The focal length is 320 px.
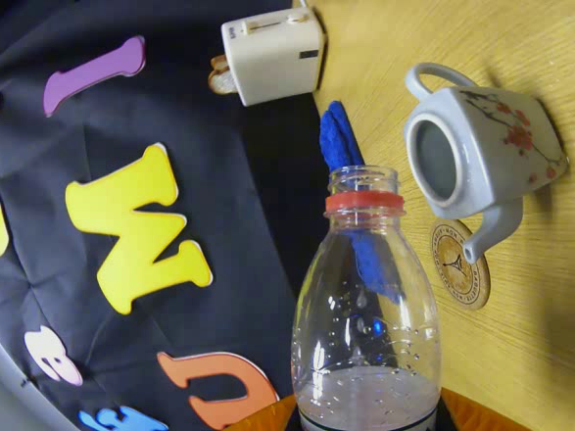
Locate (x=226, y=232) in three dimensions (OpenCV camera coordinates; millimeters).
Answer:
(-117, 34, 586)

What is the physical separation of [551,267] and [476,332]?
143 mm

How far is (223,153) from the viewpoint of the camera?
0.584 metres

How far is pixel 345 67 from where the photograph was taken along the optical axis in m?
0.414

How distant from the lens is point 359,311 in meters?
0.089

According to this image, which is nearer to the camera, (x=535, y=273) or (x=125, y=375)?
(x=535, y=273)

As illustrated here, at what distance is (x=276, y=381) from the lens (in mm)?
592

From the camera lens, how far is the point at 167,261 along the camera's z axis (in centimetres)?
60.0

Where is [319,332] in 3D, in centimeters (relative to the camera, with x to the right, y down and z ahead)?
(0.9, 4.2, 9.3)

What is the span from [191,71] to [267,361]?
71.3 centimetres

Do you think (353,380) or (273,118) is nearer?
(353,380)

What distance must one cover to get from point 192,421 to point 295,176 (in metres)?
0.744

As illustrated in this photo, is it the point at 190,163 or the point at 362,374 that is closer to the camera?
the point at 362,374

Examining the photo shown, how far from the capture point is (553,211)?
13.8 centimetres

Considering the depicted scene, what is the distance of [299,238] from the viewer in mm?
576

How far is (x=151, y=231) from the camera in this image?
0.598m

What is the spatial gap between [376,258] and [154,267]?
1.982 ft

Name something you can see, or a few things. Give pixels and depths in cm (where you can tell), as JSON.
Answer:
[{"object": "round coaster", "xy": [460, 266]}, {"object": "toaster", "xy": [272, 55], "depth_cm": 39.3}, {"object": "white flowered teapot", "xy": [479, 146]}, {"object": "clear water bottle", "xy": [365, 337]}]
